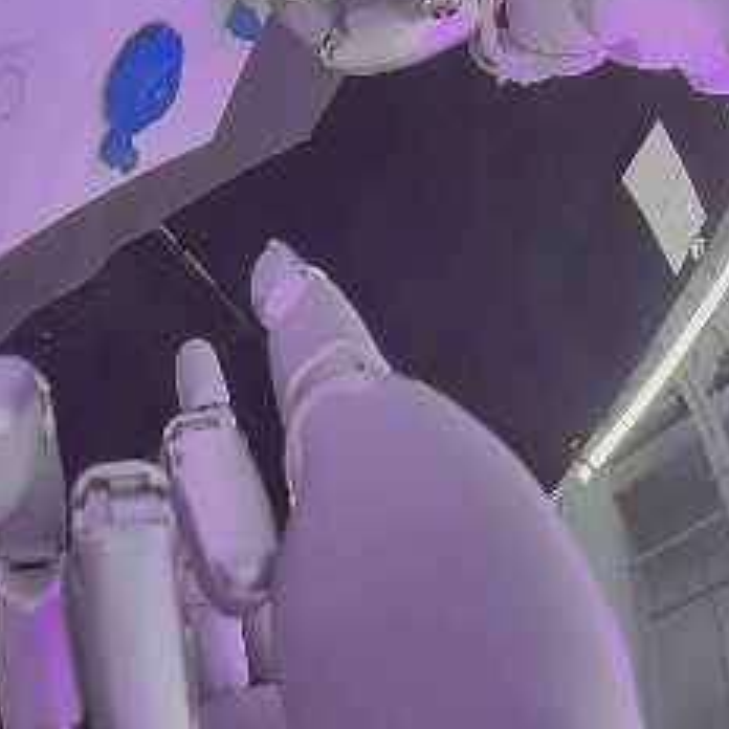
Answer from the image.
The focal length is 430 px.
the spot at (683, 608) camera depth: 207.5 cm
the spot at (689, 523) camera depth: 217.4 cm
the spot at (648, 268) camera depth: 108.2 cm
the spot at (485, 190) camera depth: 104.9 cm
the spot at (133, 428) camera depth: 77.6 cm
